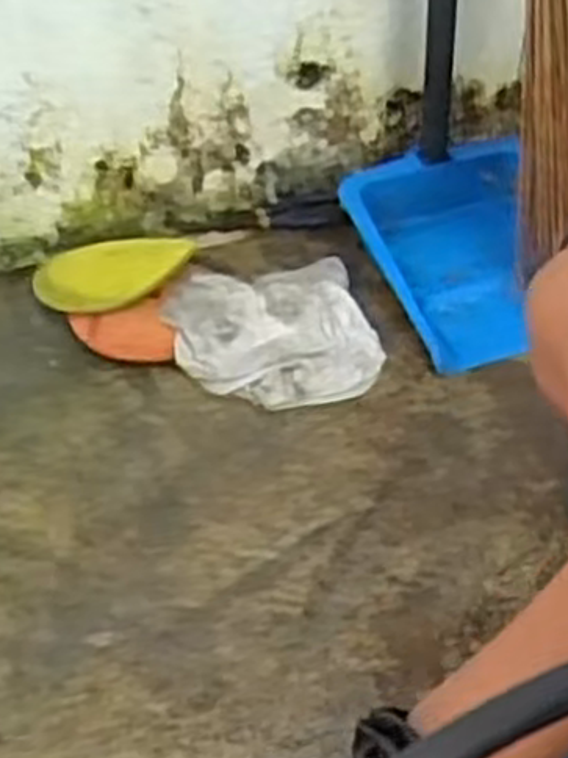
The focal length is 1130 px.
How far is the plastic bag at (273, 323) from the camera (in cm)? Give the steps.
Edge pixels: (174, 353), (386, 353)
Real size ≈ 18.6 cm
Apparent size = 386 - 174 = 212 px
Distance from the camera = focal length * real size / apparent size = 1130 * 18.6 / 212 = 99.1 cm
